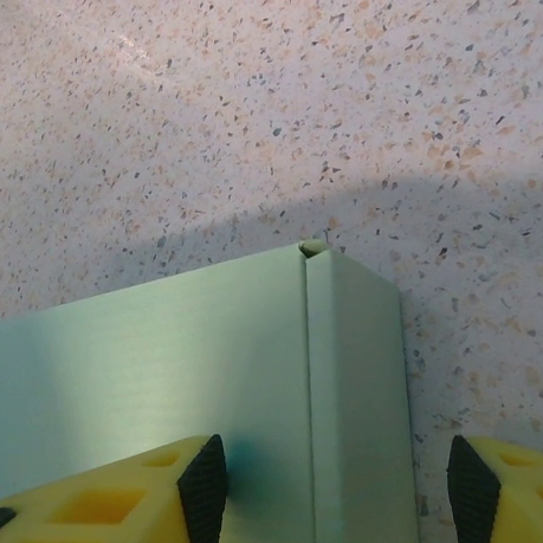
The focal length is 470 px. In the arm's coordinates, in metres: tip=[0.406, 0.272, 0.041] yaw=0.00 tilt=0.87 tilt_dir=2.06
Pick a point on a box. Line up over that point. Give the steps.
Box: at (270, 349)
Spot straight below the gripper: (337, 460)
Gap right in the image ≈ -0.009 m
Gap up in the image ≈ 0.022 m
Image right, in the arm's axes = (cos(yaw), sin(yaw)) = (cos(0.00), sin(0.00)) = (1.000, 0.000)
Image up, in the arm's axes = (-sin(yaw), cos(yaw)) = (0.000, 1.000)
Move = gap right · image right + gap up · image up = -0.009 · (1.000, 0.000) + 0.022 · (0.000, 1.000) = (-0.009, 0.022) m
Goal = tip + move = (0.406, 0.272) + (-0.009, 0.022) = (0.397, 0.294) m
Length of the move = √((-0.009)² + 0.022²) = 0.024 m
Lined up to begin with (within 0.02 m)? 0.024 ≥ 0.02, so no
